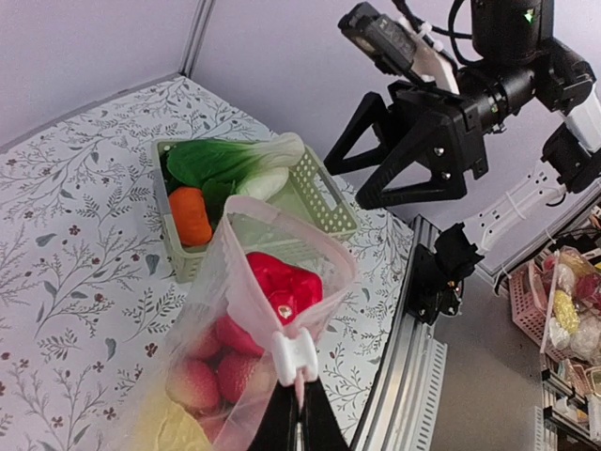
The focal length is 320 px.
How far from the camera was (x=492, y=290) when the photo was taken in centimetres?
71.2

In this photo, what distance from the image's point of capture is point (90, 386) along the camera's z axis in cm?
26.7

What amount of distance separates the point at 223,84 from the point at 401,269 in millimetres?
633

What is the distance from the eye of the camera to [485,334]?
59.2cm

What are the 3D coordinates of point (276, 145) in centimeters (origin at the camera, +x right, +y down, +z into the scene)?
(-3.4, -12.2, 50.5)

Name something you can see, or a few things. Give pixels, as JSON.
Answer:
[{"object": "zipper", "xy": [310, 236]}]

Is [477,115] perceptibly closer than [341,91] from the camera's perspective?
Yes

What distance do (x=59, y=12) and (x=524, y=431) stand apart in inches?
46.36

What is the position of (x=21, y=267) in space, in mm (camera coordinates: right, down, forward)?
(-354, 59, 302)

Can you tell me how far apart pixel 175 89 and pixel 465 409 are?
905mm

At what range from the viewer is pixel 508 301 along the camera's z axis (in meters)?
0.719

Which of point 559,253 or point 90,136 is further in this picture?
point 559,253

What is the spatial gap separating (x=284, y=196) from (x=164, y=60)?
1.592 feet

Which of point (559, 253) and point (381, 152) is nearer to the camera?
point (381, 152)

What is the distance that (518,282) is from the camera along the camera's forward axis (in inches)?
27.96

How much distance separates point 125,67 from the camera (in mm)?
584

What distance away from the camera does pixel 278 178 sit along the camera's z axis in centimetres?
53.8

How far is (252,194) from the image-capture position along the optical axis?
1.631 ft
